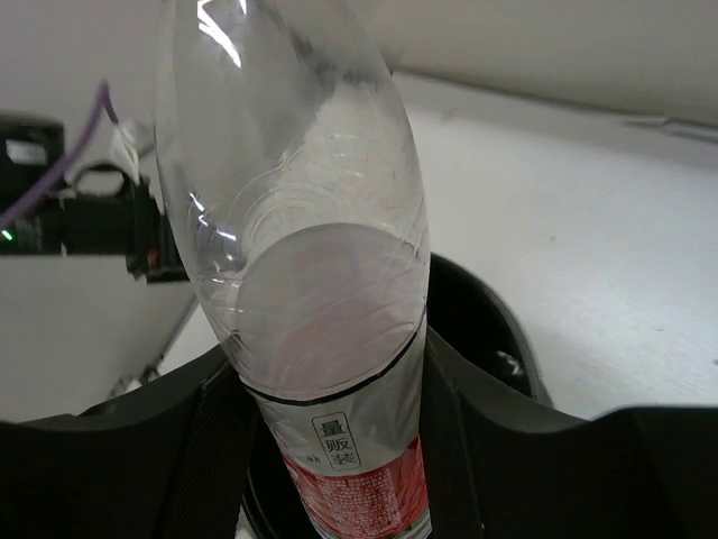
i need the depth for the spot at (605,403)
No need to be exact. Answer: 18 in
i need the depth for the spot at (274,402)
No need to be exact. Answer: 4 in
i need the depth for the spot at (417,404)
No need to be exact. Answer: 5 in
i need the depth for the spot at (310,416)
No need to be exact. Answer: 4 in
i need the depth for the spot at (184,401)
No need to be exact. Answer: 3 in
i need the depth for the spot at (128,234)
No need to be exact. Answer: 16 in
